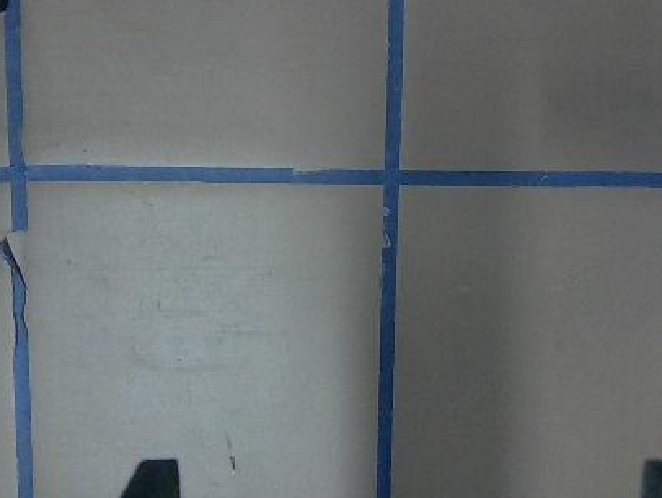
From this vantage point, how far off is the spot at (568,250)?
(1) 14 centimetres
(2) 50 centimetres
(3) 22 centimetres
(4) 33 centimetres
-> 2
If I'm looking through this camera, how far away is the spot at (579,90)?
(1) 49 centimetres
(2) 25 centimetres
(3) 13 centimetres
(4) 93 centimetres
-> 1
How far away does the spot at (653,147) sit from the point where this was shot?
(1) 21 centimetres
(2) 32 centimetres
(3) 49 centimetres
-> 3
